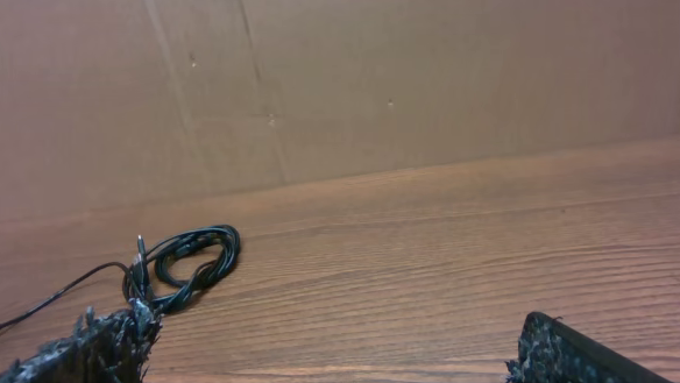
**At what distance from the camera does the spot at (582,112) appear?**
About 56.1 cm.

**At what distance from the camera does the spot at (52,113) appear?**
About 63.5 cm.

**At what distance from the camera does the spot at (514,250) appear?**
About 38.9 cm.

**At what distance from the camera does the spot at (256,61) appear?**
About 57.1 cm.

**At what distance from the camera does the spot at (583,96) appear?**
About 55.0 cm.

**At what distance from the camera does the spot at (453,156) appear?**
About 60.8 cm.

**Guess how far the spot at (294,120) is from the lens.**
About 60.6 cm.

